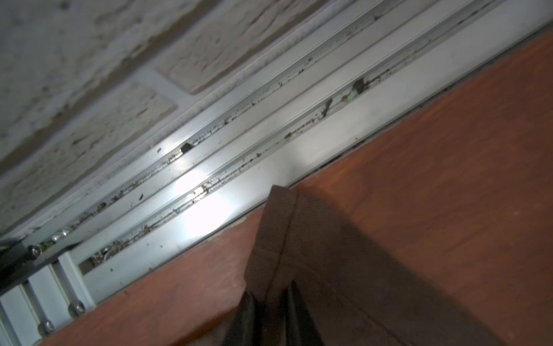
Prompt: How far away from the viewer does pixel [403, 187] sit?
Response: 3.6 in

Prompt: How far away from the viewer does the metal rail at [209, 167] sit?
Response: 5.1 in

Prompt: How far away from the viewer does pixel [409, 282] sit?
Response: 3.6 in

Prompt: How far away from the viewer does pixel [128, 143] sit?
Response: 5.2 in

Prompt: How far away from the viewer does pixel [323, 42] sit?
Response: 5.1 in

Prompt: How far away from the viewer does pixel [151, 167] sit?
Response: 5.6 in

